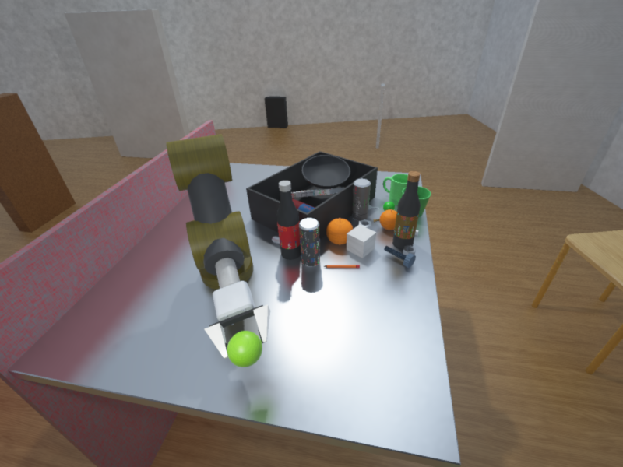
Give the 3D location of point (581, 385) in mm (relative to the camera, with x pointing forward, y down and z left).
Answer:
(1397, 652, -1155)

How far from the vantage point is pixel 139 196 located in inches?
40.21

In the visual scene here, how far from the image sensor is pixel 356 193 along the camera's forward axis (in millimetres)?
1033

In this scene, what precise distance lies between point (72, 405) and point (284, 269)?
2.144ft

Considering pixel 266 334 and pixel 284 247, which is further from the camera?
pixel 284 247

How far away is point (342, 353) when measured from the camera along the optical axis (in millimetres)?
691

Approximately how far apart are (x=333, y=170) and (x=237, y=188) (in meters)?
0.403

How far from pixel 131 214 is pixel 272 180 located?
1.479 feet

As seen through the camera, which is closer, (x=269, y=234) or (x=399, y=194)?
(x=269, y=234)

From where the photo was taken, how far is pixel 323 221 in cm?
99.2

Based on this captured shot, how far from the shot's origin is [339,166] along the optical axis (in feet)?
3.795

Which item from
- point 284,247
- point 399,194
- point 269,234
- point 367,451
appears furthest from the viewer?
point 399,194

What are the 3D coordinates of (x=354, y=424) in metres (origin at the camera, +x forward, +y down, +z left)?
(0.576, 0.337, -0.076)

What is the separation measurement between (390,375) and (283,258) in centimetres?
43.8

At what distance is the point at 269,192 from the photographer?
1.133 metres

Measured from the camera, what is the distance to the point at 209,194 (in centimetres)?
70.2

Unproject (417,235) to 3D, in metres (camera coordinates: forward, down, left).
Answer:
(1.009, 0.006, -0.326)

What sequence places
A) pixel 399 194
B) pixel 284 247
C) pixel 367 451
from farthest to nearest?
pixel 399 194, pixel 284 247, pixel 367 451

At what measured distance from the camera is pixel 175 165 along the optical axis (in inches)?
26.62

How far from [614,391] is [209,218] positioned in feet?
5.827

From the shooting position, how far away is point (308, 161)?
1.144 m

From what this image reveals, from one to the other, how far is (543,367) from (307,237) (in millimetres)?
1362
